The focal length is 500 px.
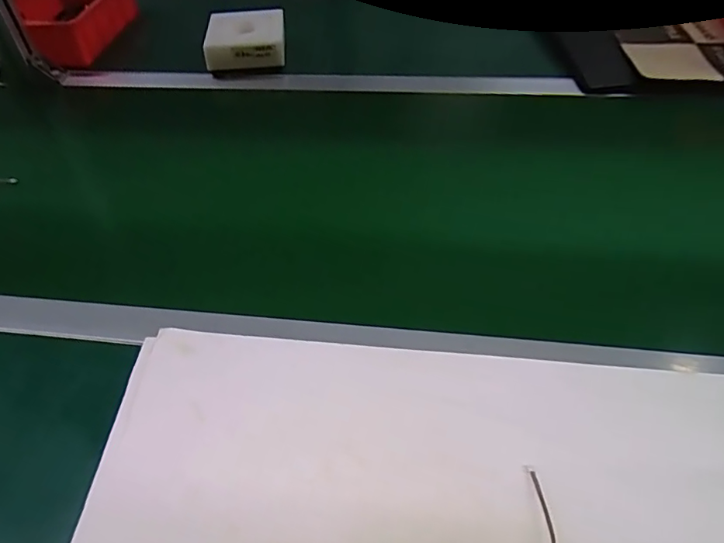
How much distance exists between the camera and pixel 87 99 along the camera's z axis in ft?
2.467

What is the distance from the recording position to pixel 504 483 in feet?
1.187

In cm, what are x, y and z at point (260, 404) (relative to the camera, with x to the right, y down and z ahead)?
(-8.2, 10.6, 38.7)

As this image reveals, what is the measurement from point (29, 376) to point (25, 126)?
515 millimetres

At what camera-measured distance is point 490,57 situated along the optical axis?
7.731 feet

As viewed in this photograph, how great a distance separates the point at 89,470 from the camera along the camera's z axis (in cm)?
34.8

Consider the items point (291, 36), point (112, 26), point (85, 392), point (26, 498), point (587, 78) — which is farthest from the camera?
point (291, 36)

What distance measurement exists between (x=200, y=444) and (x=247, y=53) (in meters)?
0.577

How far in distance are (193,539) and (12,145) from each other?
682 millimetres

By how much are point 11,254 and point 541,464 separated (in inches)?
29.56

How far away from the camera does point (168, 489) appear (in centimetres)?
34.5

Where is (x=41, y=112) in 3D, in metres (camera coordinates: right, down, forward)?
(-0.504, -0.249, 0.730)

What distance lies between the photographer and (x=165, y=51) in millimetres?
2030

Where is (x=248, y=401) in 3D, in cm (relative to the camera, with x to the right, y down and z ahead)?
(-9.1, 10.4, 38.8)

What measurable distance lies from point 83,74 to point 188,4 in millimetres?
1425

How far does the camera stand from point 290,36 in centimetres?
206.0

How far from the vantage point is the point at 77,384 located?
0.389 m

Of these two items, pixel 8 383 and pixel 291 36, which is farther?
pixel 291 36

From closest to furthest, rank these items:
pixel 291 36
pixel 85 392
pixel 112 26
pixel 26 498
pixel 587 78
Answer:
pixel 26 498
pixel 85 392
pixel 587 78
pixel 112 26
pixel 291 36

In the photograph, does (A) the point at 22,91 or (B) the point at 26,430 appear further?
(A) the point at 22,91

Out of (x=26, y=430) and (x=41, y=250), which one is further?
(x=41, y=250)

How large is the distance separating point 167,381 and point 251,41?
0.549 meters

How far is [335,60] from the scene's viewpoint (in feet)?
7.210
